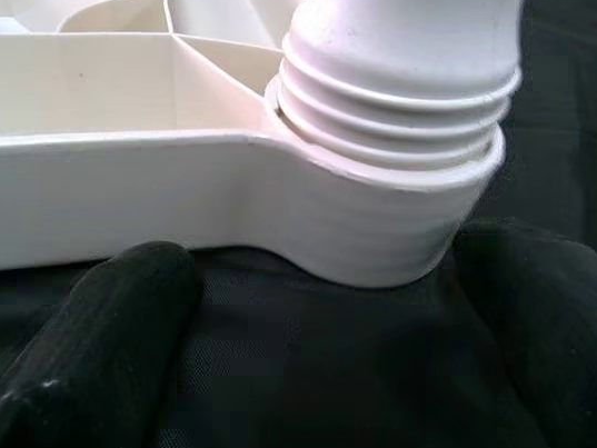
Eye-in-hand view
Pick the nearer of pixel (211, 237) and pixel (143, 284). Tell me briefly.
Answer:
pixel (143, 284)
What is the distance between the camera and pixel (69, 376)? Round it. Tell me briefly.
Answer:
Estimated at 6 centimetres.
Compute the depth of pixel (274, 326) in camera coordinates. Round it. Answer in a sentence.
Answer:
It's roughly 11 centimetres from the lens.
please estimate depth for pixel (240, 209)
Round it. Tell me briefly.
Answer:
Close to 10 centimetres.
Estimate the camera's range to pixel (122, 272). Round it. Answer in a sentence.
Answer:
That's 7 centimetres.
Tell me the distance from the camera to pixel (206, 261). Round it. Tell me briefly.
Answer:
Depth: 11 centimetres.
